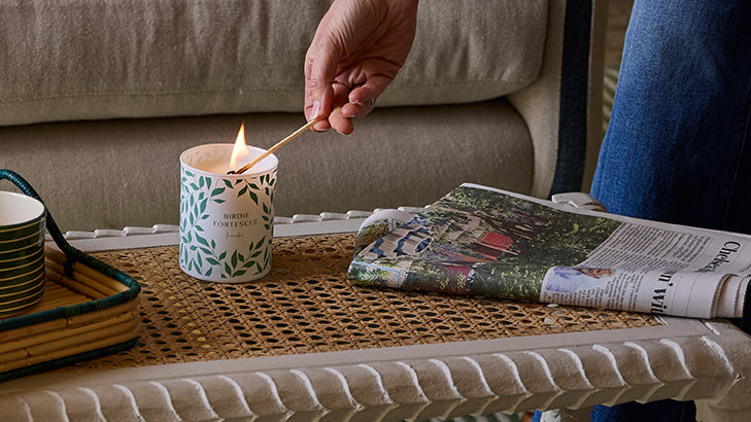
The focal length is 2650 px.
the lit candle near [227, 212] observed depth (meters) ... 1.76
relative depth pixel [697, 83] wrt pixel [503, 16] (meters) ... -0.43
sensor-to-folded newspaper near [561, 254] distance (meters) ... 1.79
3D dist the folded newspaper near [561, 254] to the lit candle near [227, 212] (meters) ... 0.23
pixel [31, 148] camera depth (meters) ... 2.38
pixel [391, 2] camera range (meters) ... 1.89
